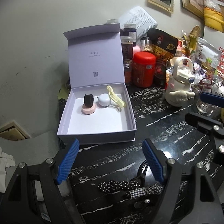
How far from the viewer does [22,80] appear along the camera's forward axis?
409 millimetres

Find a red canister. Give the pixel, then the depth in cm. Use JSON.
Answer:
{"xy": [143, 68], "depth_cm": 40.0}

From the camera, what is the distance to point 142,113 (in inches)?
14.68

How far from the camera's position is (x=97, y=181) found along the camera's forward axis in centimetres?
22.9

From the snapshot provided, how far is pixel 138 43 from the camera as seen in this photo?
444mm

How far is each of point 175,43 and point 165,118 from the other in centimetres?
29.8

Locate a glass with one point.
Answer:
(203, 106)

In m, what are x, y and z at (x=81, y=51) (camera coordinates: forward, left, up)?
(0.365, 0.123, 0.244)

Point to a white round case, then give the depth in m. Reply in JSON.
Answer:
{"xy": [104, 101], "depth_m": 0.382}

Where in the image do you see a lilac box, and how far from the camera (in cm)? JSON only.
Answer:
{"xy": [97, 136], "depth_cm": 27.2}

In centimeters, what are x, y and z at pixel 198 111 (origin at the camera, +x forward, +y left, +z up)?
(35.3, -38.1, 0.0)

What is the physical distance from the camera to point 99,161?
0.268 meters

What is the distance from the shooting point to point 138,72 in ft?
1.392

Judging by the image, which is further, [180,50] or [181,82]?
[180,50]

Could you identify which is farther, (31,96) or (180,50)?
(31,96)

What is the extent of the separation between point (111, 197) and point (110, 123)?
23.0 cm

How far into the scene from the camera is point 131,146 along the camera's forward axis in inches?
11.57

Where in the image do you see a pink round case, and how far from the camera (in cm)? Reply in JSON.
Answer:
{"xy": [89, 109], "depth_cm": 37.1}

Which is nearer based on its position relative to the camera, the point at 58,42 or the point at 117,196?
the point at 117,196

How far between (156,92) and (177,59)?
0.643 feet

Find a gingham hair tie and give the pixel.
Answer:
(138, 193)

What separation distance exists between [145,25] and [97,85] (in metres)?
0.425

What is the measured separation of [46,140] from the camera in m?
0.633
